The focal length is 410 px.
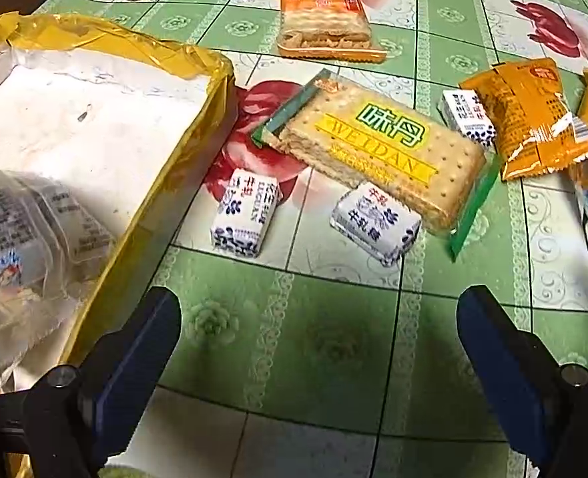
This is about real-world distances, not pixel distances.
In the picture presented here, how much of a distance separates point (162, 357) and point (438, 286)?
111mm

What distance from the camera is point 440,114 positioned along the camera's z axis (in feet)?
0.690

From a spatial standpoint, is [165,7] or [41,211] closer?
[41,211]

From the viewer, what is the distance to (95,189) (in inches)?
7.13

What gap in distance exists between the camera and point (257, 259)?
168mm

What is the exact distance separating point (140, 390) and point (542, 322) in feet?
0.508

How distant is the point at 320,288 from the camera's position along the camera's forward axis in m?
0.162

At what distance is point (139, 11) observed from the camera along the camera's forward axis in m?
0.267

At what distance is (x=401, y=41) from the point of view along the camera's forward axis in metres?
0.245

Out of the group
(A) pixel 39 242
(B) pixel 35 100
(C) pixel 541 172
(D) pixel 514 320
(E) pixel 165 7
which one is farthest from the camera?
(E) pixel 165 7

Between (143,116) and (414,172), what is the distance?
142mm

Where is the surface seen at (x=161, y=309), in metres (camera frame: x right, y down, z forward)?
(-0.034, 0.019, 0.103)

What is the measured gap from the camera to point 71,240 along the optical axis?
0.421ft

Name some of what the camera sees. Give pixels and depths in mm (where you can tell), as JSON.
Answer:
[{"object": "yellow-lined box", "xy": [83, 42], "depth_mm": 197}, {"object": "orange biscuit pack", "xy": [325, 9], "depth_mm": 228}, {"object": "clear packet", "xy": [3, 228]}, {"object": "green fruit-print tablecloth", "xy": [325, 323], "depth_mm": 155}, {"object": "Weidan cracker pack", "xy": [377, 148], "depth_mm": 172}]

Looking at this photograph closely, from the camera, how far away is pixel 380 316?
0.156 metres

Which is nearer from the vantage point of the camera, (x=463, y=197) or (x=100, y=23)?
(x=463, y=197)

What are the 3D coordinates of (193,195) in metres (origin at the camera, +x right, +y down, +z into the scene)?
(-0.045, -0.018, 0.178)

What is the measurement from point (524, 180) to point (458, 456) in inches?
5.47
